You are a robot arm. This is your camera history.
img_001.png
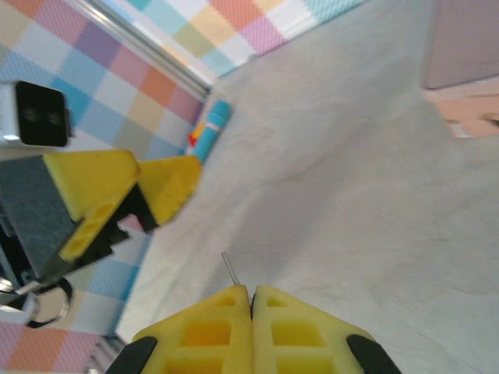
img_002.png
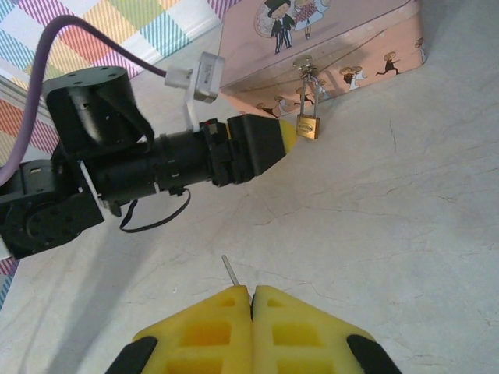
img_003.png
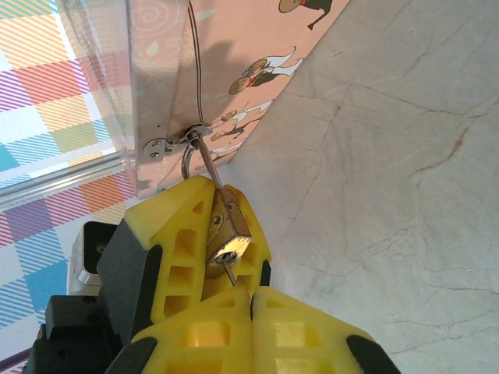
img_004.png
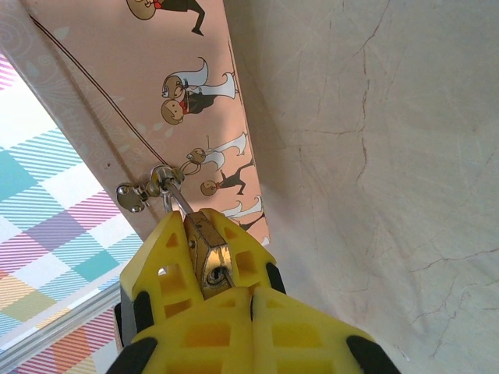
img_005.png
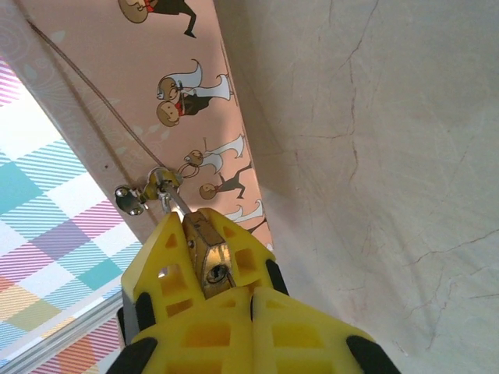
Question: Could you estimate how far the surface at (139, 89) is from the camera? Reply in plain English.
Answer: Roughly 14.2 centimetres.

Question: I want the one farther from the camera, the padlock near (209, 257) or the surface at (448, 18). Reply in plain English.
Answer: Probably the padlock near (209, 257).

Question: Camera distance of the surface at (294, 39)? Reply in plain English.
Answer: Roughly 14.3 centimetres.

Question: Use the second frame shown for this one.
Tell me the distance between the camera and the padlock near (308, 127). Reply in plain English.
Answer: Roughly 37.5 centimetres.

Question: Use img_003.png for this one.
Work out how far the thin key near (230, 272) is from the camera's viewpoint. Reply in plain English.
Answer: The depth is 12.6 centimetres.

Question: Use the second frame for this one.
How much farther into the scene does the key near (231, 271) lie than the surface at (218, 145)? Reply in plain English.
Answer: It's 8.4 centimetres farther away.

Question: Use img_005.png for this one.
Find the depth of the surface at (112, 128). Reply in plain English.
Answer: Around 14.6 centimetres.

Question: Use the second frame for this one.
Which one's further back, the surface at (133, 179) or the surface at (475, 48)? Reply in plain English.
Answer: The surface at (475, 48).

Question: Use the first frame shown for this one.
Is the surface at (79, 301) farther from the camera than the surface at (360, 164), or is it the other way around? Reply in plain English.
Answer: My answer is the surface at (79, 301).

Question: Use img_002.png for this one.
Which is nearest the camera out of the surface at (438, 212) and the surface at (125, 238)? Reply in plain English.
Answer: The surface at (438, 212) is nearer the lens.

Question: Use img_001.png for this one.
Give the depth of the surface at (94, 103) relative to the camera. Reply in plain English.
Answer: Roughly 74.9 centimetres from the viewpoint.

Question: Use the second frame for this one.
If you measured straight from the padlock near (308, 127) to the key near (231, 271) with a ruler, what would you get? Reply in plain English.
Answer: They're about 19.8 centimetres apart.

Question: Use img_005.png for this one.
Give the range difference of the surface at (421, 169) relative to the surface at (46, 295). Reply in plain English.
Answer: Depth difference is -61.7 centimetres.

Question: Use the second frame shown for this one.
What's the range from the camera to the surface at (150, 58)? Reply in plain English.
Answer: 74.3 centimetres or so.

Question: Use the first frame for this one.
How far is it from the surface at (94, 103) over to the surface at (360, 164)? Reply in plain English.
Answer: It's about 65.3 centimetres.

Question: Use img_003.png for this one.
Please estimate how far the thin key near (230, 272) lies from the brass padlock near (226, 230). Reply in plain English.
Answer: The distance is about 2.1 centimetres.

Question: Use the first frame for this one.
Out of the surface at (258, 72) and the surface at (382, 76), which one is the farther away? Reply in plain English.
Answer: The surface at (258, 72) is deeper.

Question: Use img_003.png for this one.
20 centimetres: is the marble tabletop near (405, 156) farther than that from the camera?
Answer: No

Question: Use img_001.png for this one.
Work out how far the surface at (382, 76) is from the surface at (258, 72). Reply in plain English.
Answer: I get 34.6 centimetres.

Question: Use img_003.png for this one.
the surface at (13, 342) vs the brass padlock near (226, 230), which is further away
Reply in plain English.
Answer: The surface at (13, 342), it's more distant.

